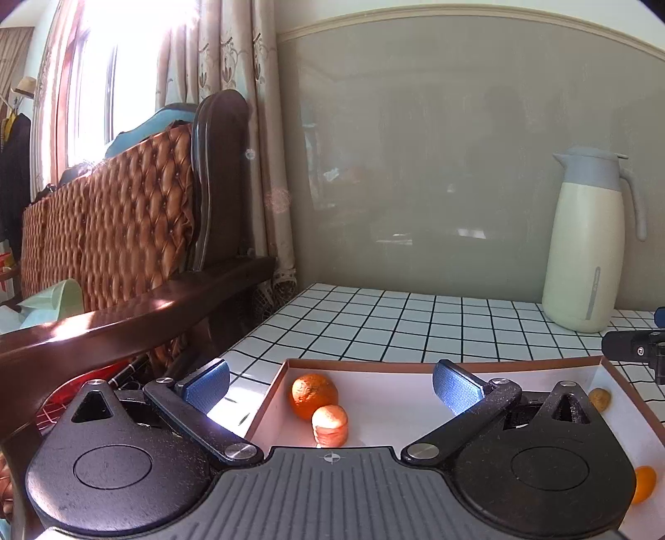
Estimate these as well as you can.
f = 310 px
Input: Ignore everything else; how wide is the round orange fruit @ (312, 391)?
Output: 4.0 centimetres
